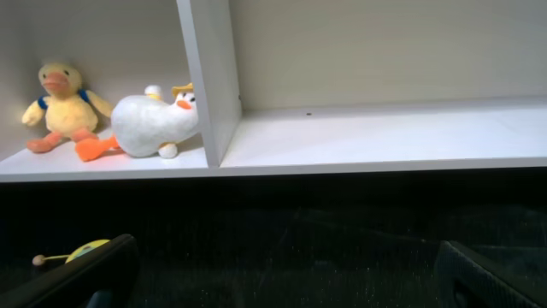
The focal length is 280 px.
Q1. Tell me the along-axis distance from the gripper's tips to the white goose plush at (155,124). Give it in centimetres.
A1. 23.3 centimetres

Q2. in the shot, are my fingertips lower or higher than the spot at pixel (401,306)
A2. higher

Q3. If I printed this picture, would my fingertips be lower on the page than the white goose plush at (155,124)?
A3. yes

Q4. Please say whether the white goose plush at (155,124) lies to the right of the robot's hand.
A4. no

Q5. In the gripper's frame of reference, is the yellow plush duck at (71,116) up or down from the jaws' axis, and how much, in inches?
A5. 2.7 inches down

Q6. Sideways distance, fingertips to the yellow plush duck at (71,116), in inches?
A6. 11.9 inches left

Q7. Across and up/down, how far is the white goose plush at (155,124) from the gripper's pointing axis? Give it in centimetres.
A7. 14.3 centimetres left / 4.9 centimetres down

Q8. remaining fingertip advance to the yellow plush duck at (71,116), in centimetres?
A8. 30.9 centimetres

